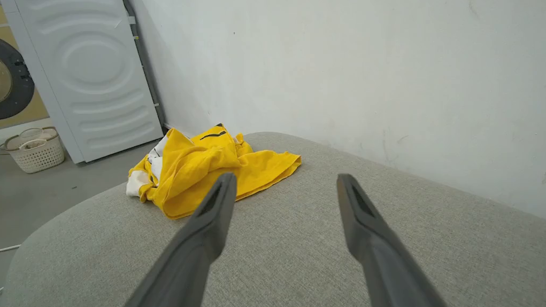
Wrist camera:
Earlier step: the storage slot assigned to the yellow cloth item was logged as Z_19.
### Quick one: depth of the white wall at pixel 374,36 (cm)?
about 48.1 cm

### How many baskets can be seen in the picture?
One basket

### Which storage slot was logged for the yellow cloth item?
The storage slot logged for it was Z_19.

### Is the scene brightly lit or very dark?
The scene is fairly bright, with soft, even light.

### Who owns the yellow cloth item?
The photo doesn't show who owns it, so I can't tell.

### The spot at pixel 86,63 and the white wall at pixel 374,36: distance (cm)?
about 148.2 cm

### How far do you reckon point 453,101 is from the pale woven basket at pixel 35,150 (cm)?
about 191.9 cm

